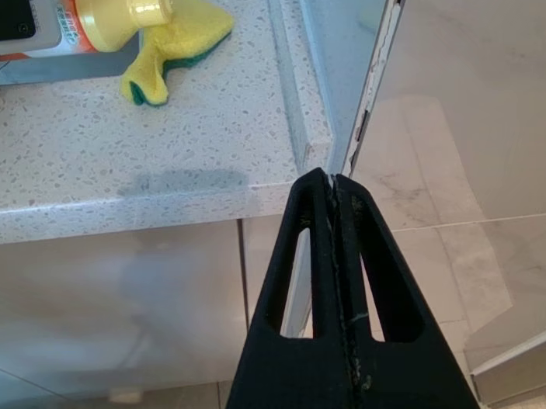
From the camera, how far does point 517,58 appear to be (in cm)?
20.7

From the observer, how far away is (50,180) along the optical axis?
0.306 m

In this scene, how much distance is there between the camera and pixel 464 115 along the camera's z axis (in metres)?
0.240

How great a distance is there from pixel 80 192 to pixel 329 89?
0.522 feet

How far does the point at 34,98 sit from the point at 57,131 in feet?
0.109

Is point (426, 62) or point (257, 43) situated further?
point (257, 43)

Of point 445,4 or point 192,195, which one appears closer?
point 445,4

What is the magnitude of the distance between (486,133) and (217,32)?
0.192m

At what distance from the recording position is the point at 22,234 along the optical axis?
308mm

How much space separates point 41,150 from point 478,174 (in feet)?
0.882

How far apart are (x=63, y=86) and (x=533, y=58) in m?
0.284

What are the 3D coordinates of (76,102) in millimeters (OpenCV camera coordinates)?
(-130, -67, 334)

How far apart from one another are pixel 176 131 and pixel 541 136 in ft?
0.706

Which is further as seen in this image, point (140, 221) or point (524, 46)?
point (140, 221)

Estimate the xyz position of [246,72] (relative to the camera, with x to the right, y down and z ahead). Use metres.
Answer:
(-0.018, -0.091, 0.349)

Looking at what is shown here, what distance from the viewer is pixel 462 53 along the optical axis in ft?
0.663

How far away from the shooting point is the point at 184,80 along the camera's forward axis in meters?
0.344

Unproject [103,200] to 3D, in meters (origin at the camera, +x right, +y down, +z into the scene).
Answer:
(-0.101, -0.002, 0.300)

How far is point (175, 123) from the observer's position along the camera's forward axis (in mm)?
328

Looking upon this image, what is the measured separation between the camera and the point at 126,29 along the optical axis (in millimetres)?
312

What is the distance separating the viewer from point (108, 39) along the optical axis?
30.7 centimetres
